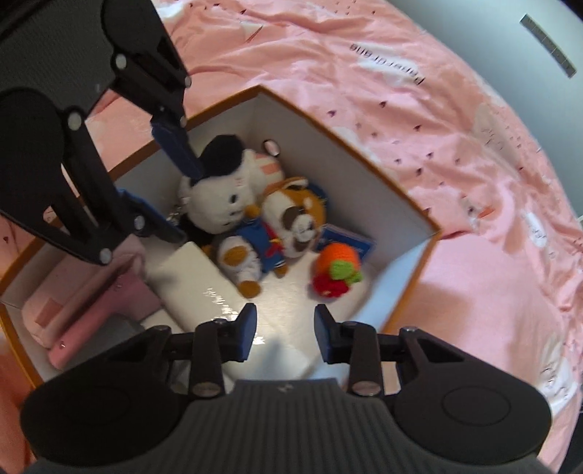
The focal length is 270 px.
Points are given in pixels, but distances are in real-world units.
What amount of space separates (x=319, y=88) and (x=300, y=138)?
0.175 m

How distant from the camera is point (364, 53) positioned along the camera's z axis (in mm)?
462

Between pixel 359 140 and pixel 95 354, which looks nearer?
pixel 95 354

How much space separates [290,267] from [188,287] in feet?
0.347

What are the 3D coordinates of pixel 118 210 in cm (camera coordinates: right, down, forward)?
(-7.4, -1.6, 10.5)

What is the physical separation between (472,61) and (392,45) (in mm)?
1292

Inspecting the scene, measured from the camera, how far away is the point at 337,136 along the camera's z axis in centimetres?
21.8

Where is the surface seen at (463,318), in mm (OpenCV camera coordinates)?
(173, 70, 218)

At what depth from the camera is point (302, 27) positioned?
451 mm

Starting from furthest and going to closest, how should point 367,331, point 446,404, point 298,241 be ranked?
point 298,241 > point 367,331 > point 446,404

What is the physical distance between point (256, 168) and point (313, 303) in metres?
0.143

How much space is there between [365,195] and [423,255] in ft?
0.255

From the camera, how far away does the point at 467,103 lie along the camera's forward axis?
46.8cm

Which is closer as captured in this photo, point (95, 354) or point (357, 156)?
point (95, 354)

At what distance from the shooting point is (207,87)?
12.83 inches

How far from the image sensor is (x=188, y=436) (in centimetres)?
4.0

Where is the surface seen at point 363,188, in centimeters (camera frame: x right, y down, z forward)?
(7.1, -5.2, 23.8)

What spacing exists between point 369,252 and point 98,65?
0.281 m

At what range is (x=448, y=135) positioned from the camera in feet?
1.345

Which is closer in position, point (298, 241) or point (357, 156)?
point (357, 156)

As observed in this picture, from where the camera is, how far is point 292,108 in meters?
0.221

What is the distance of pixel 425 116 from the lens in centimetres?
40.6

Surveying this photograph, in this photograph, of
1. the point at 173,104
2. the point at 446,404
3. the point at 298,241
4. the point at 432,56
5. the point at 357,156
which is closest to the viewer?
the point at 446,404
